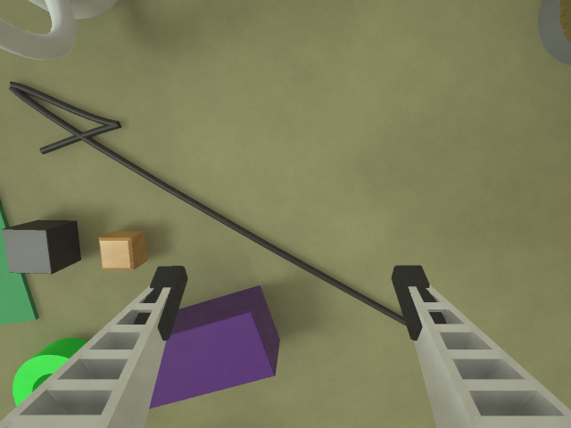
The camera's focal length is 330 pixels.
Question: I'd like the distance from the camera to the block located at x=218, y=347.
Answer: 17.8 centimetres.

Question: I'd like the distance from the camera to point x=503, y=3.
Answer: 17.3 centimetres.

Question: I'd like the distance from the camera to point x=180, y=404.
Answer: 22.7 centimetres.

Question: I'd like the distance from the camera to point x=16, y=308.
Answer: 21.8 centimetres.

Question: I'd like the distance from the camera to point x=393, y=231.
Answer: 19.8 centimetres.

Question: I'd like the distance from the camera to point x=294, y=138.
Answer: 19.1 centimetres.

